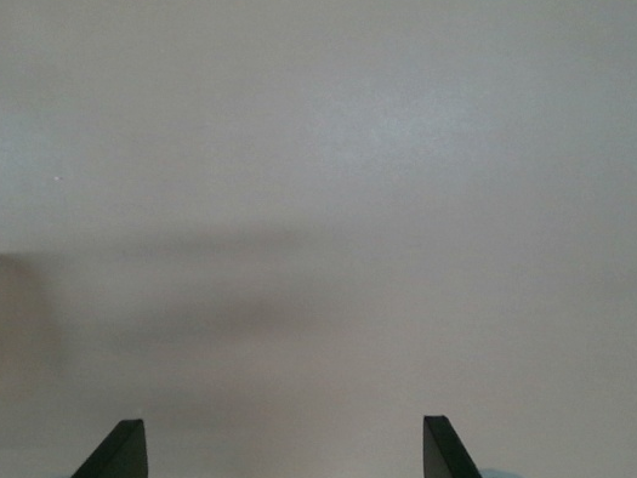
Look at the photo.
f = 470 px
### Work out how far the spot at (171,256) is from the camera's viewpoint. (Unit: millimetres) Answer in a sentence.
The range from the camera to the spot at (171,256) is 560 mm.

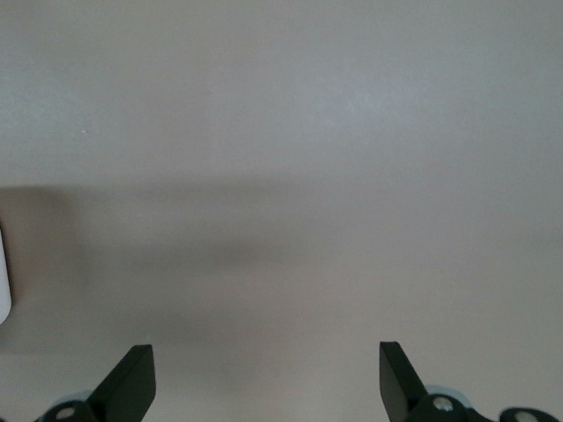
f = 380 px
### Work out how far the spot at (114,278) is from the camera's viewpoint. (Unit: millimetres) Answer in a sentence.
The range from the camera to the spot at (114,278) is 580 mm.

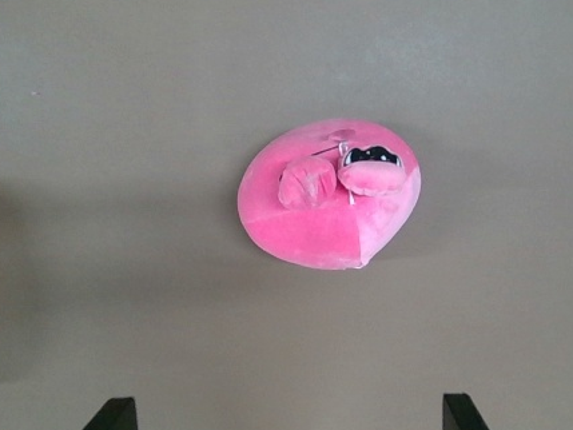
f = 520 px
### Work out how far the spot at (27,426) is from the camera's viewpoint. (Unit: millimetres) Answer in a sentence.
The range from the camera to the spot at (27,426) is 671 mm.

